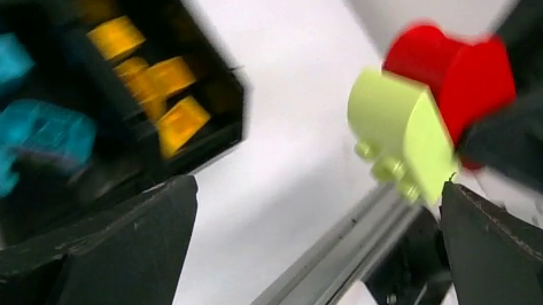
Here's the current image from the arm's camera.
Suppose a robot must pull the red lego located at 467,75, not push it, so it ends up further off-centre in the image. Which side of the red lego located at 467,75 should the gripper hold, right or left? Right
If the gripper was sweeping rightward in the camera view to line up with the red lego located at 467,75 and stopped now, which describes its error, overshot or stopped short? Stopped short
Sorting the image centre and the pale lime green lego located at 394,117 by x ascending, which comes first, the centre or the object? The centre
